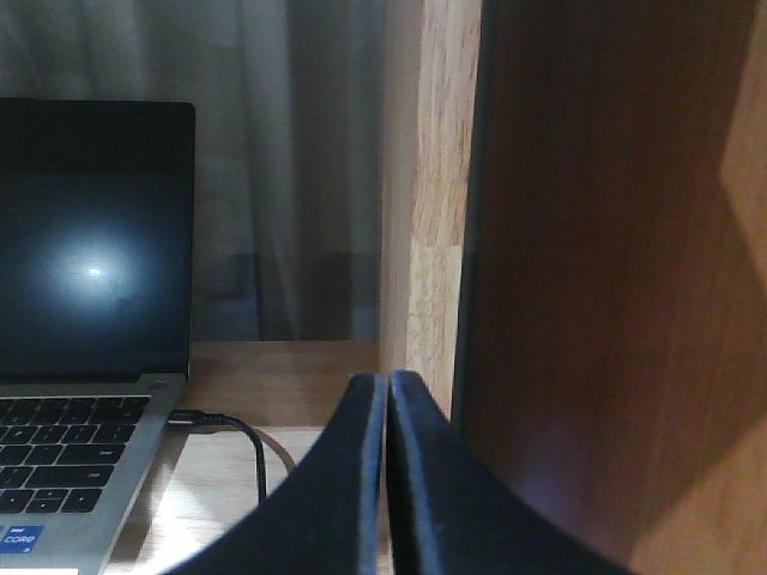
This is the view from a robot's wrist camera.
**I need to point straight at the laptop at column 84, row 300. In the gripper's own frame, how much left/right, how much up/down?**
You'd move 23.2 centimeters to the left and 12.3 centimeters down.

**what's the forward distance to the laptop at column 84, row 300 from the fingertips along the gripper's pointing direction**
About 33.2 centimeters, forward only.

